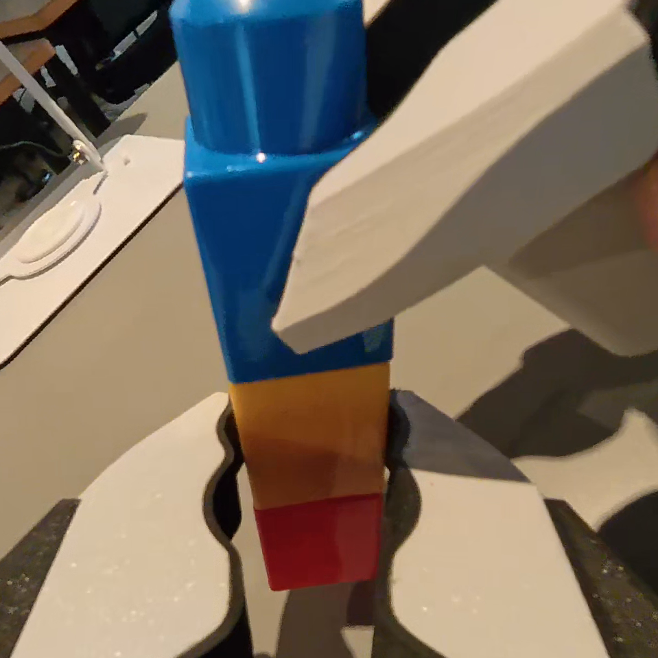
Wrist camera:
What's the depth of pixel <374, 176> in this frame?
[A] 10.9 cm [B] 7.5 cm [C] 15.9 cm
B
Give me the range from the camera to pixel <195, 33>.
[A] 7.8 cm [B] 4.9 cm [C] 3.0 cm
A
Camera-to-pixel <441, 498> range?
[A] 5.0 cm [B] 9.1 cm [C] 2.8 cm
B
